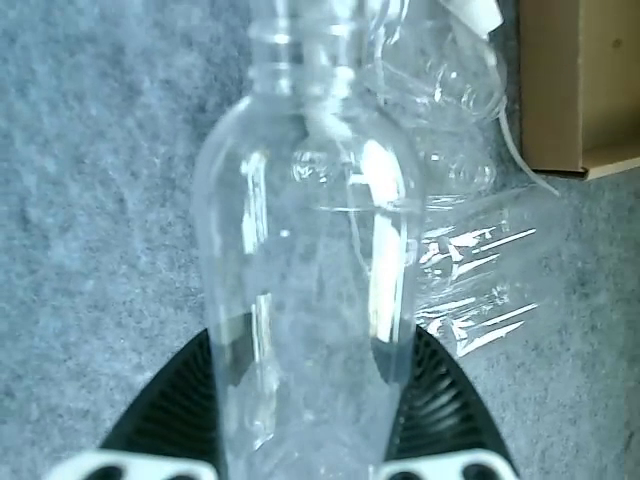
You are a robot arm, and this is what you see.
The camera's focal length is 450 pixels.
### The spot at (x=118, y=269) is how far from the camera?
18.1 cm.

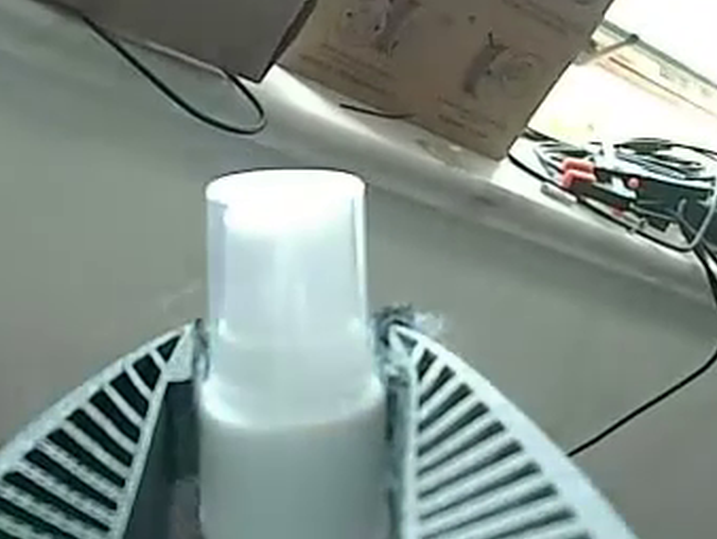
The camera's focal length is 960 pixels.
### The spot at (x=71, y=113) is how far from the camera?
46.5 cm.

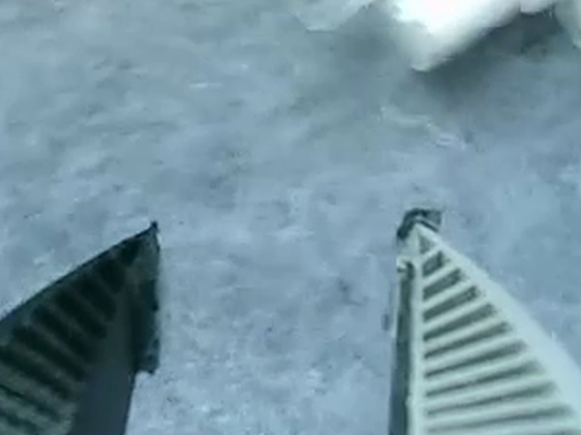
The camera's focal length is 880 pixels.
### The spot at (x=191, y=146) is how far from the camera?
19.8 cm.

